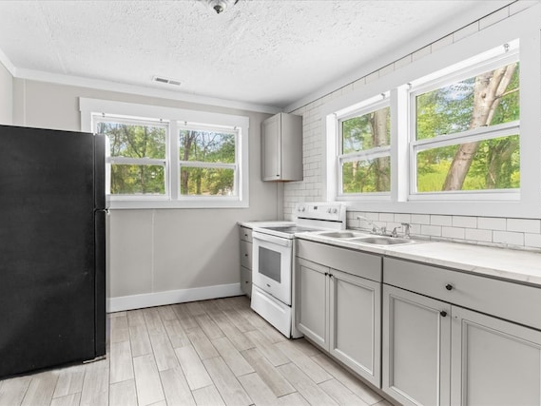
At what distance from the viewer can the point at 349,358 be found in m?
2.14

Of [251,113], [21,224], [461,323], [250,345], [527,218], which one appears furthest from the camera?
[251,113]

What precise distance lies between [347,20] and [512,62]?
1.10 m

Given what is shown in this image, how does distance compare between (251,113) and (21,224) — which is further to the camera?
(251,113)

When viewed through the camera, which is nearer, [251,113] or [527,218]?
[527,218]

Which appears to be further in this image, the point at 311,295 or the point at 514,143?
the point at 311,295

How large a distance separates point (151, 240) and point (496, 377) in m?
3.24

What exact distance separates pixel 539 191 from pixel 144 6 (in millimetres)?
2667

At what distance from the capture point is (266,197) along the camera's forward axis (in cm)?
425

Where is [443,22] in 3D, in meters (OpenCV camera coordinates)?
(1.23, -1.28, 2.21)

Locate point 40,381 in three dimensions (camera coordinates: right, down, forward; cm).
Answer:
(-159, 123, 209)

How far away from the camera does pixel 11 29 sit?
7.43 ft

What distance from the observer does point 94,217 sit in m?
2.35

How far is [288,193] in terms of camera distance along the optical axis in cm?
423

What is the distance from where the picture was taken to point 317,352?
252 cm

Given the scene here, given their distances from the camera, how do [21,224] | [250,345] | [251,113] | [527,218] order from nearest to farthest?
[527,218] → [21,224] → [250,345] → [251,113]

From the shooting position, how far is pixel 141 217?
11.5ft

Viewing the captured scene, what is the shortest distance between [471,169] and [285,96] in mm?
2295

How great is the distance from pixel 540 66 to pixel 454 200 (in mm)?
941

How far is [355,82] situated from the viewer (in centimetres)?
306

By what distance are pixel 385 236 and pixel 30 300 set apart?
274 centimetres

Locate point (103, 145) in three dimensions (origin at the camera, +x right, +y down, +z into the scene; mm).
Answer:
(-1310, -454, 2378)

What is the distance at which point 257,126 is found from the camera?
417 cm
